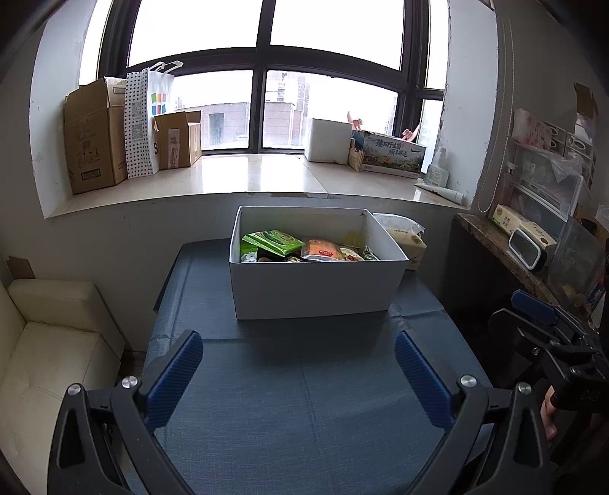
Q1. I want to know how far the spot at (470, 197) is from the camera. No need to be exact.
A1. Looks like 26 in.

Q2. Which sits in front relative to the camera, the blue table near (305, 400) or the spot at (340, 366)?
A2. The blue table near (305, 400) is in front.

Q3. If I'm looking through this camera, how far away is the spot at (383, 201)? No need to be exact.
A3. Somewhere near 23 in.

Q4. If you measured from the camera, would the spot at (191, 180) or the spot at (446, 253) be closer?
A4. Pretty sure it's the spot at (191, 180).

Q5. Where along the depth axis is the spot at (103, 231), counting from the camera? No need to be exact.
A5. Looks like 19 in.

Q6. Quick one: depth of the spot at (288, 407)? No need to be exact.
A6. That's 11 in.

